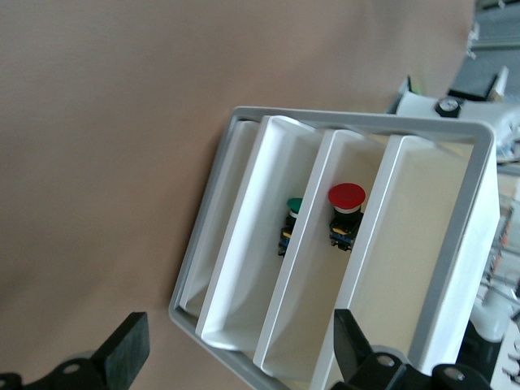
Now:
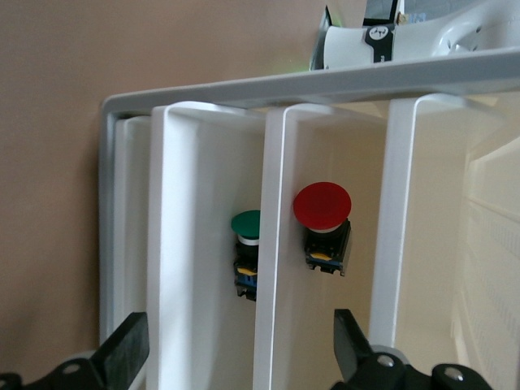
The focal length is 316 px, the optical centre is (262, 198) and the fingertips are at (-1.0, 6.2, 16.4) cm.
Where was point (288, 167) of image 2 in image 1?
[330, 166]
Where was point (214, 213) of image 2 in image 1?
[279, 193]
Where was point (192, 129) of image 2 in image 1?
[281, 134]
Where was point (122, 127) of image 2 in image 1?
[239, 125]
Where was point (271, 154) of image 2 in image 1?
[322, 155]
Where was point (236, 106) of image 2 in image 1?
[310, 125]
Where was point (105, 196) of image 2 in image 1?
[215, 167]
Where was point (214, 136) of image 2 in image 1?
[293, 142]
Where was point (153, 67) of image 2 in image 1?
[265, 94]
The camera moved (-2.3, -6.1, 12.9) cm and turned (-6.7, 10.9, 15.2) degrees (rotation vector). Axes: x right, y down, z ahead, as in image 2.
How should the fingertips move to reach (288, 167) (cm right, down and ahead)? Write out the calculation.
Match in image 1: (330, 166)
Lens distortion: small
Corrected for the turn = (330, 166) rotated by (6.7, -10.9, -15.2) degrees = (255, 120)
Parallax in y = 120 - 167 = -47 px
Pixels from centre = 120 - 198 = -78 px
Depth = (focal length * move down - pixels from centre * move ahead) / parallax = (316 * (-6.1) - (-78) * 12.9) / (-47) = (-1927.6 - (-1006.2)) / (-47) = -921.4 / (-47) = 19.6 cm
Right of the camera = (x - centre x) * depth / focal length = (288 - 262) * 19.6 / 316 = 1.6 cm
Down from the camera = (y - centre y) * depth / focal length = (167 - 198) * 19.6 / 316 = -1.9 cm
Offset = (right, down, depth) - fingertips = (1.6, -1.9, 19.6) - (-1.0, 6.2, 16.4) = (2.6, -8.1, 3.2) cm
Would the fingertips close on that exact spot? no
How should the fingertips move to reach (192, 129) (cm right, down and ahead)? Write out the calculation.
Match in image 1: (281, 134)
Lens distortion: small
Corrected for the turn = (281, 134) rotated by (6.7, -10.9, -15.2) degrees = (198, 99)
Parallax in y = 99 - 129 = -30 px
Pixels from centre = 99 - 198 = -99 px
Depth = (focal length * move down - pixels from centre * move ahead) / parallax = (316 * (-6.1) - (-99) * 12.9) / (-30) = (-1927.6 - (-1277.1)) / (-30) = -650.5 / (-30) = 21.7 cm
Right of the camera = (x - centre x) * depth / focal length = (192 - 262) * 21.7 / 316 = -4.8 cm
Down from the camera = (y - centre y) * depth / focal length = (129 - 198) * 21.7 / 316 = -4.7 cm
Offset = (right, down, depth) - fingertips = (-4.8, -4.7, 21.7) - (-1.0, 6.2, 16.4) = (-3.8, -10.9, 5.3) cm
Would the fingertips close on that exact spot? no
